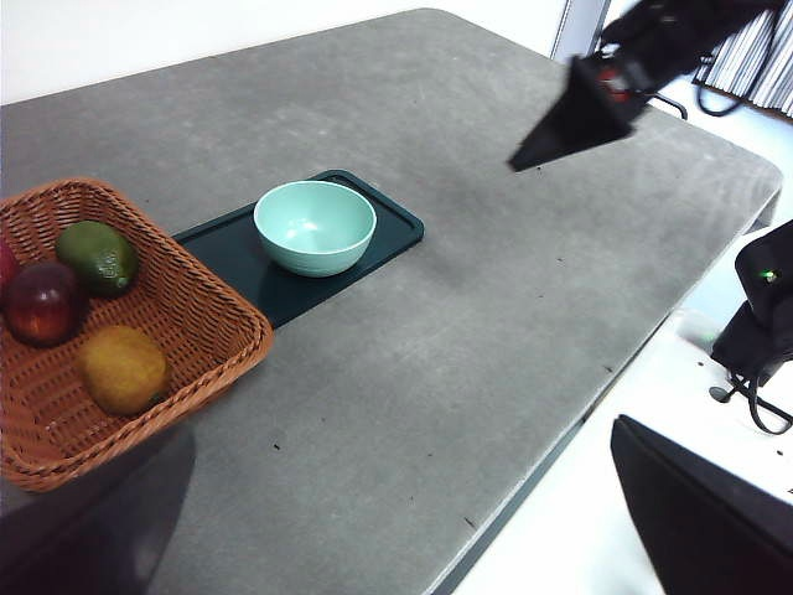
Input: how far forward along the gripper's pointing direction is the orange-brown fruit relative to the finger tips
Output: 263 mm ahead.
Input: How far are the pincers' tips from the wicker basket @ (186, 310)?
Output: About 415 mm from the wicker basket.
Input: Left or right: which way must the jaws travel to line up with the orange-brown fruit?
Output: Confirmed: left.
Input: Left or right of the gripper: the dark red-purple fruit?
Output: The dark red-purple fruit? left.
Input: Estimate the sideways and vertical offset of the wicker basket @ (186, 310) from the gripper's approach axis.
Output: You'd move 192 mm left and 111 mm down.
